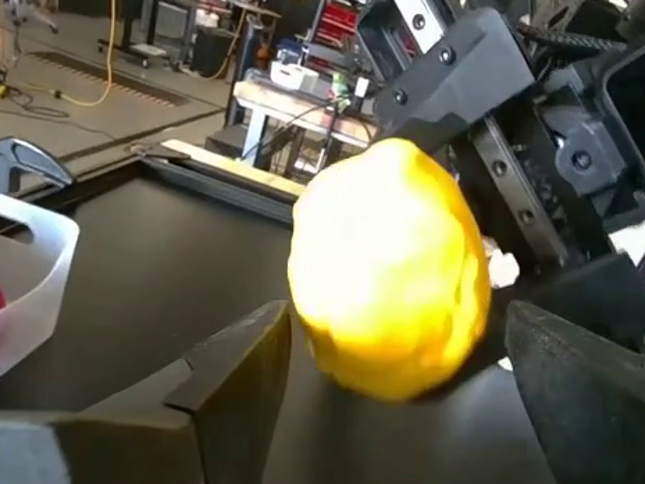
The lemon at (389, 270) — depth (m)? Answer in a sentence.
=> Relative to the camera, the lemon at (389, 270) sits at a depth of 0.098m.
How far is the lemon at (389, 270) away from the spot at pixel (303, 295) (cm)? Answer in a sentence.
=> The distance from the lemon at (389, 270) to the spot at pixel (303, 295) is 2.1cm.
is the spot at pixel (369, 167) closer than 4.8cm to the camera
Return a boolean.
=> false
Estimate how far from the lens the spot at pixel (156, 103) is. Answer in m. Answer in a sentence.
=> The distance from the camera to the spot at pixel (156, 103) is 4.271m.
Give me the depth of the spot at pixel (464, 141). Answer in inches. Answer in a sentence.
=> In camera coordinates, the spot at pixel (464, 141) has a depth of 6.0in.
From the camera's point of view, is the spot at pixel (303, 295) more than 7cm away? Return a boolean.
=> true
